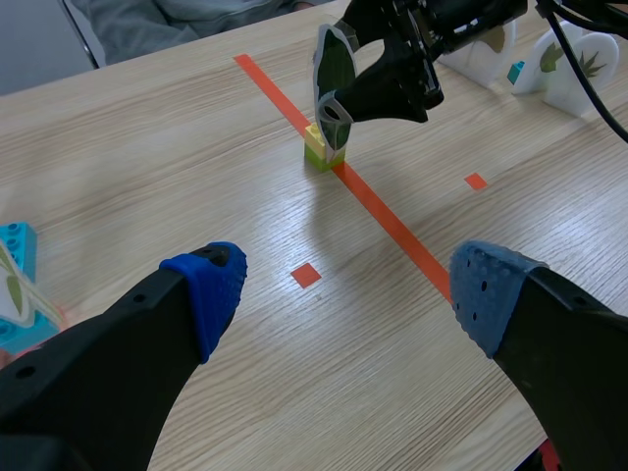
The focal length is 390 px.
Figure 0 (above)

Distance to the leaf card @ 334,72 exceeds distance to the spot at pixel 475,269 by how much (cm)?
Roughly 20 cm farther from the camera.
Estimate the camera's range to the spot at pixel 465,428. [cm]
It's about 28 cm away.
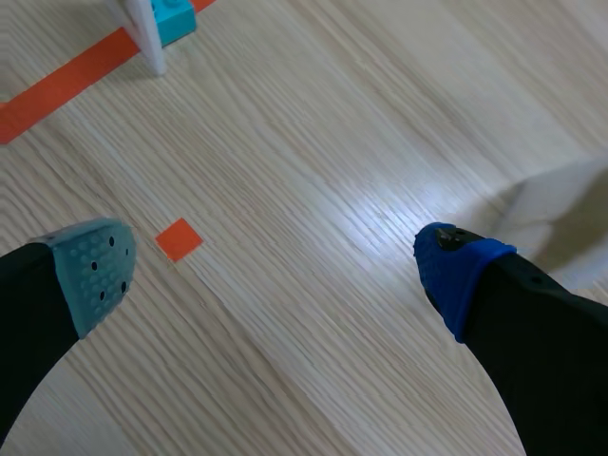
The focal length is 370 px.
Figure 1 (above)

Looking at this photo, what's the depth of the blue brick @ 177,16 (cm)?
Roughly 21 cm.
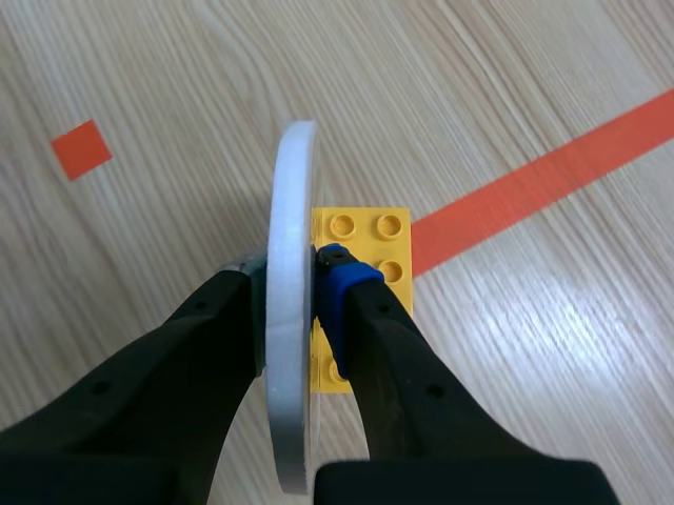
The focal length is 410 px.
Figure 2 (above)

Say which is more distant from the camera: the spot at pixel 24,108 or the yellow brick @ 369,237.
The spot at pixel 24,108, by depth.
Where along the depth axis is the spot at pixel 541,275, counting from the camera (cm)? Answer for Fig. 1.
The spot at pixel 541,275 sits about 8 cm away.
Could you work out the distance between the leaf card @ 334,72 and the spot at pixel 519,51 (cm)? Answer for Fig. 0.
Approximately 38 cm.
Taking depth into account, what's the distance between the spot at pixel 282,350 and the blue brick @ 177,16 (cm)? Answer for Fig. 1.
I'd say 20 cm.
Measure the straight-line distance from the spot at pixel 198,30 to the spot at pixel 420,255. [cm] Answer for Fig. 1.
21 cm
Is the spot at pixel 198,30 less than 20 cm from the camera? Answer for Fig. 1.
No.
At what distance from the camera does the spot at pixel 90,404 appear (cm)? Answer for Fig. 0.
Its depth is about 7 cm.
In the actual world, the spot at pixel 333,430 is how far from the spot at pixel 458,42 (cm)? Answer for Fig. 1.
My estimate is 27 cm.
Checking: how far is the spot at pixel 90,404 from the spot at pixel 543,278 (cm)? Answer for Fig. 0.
Roughly 10 cm in a straight line.
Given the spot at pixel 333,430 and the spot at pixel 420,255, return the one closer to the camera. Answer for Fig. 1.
Looks like the spot at pixel 420,255.
